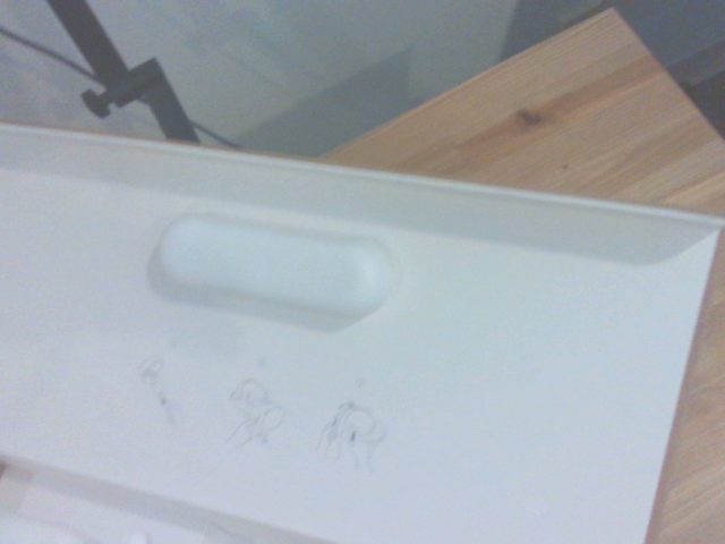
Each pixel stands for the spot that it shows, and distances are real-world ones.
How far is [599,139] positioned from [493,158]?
0.087m

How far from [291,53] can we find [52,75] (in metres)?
0.295

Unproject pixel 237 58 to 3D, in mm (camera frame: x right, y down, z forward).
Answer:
(-155, -283, 878)

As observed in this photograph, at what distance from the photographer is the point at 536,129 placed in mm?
588

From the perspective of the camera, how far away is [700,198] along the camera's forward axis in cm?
53.8

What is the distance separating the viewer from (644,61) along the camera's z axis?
59.4cm

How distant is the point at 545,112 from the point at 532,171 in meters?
0.059

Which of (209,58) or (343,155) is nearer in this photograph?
(343,155)

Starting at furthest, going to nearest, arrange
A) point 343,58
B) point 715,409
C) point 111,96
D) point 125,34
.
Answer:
point 343,58, point 125,34, point 111,96, point 715,409

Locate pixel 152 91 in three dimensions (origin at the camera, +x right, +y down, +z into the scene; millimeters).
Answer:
(-192, -176, 640)

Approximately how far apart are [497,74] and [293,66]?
1.283 ft

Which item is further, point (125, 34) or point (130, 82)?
point (125, 34)

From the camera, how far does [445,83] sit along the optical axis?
1101 millimetres

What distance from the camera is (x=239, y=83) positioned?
914 mm

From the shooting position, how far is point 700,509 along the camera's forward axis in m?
0.452

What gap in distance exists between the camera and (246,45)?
0.867 metres

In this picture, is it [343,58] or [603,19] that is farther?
[343,58]

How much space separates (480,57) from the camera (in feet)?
3.570

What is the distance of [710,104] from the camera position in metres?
1.440

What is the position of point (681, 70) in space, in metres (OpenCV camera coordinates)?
(0.655, -0.427, 1.408)

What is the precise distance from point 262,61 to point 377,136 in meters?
0.354

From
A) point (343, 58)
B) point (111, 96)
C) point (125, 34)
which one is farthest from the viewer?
point (343, 58)

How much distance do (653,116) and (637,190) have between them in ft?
0.238
